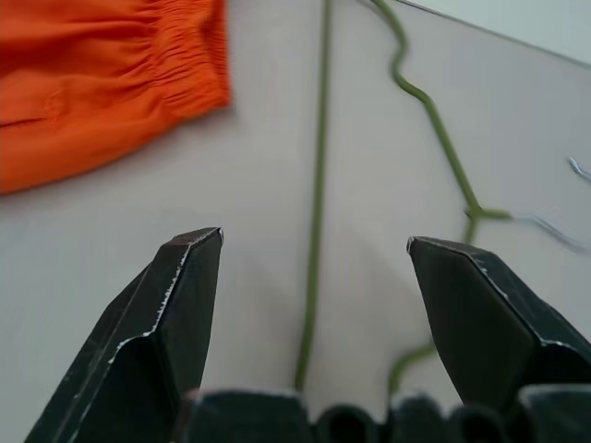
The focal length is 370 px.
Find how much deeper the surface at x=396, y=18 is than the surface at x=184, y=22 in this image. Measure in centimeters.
2.8 centimeters.
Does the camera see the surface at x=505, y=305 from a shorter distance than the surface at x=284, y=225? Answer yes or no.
Yes.
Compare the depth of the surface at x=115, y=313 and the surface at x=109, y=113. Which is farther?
The surface at x=109, y=113.
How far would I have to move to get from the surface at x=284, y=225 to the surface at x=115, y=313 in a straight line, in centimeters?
9.0 centimeters.
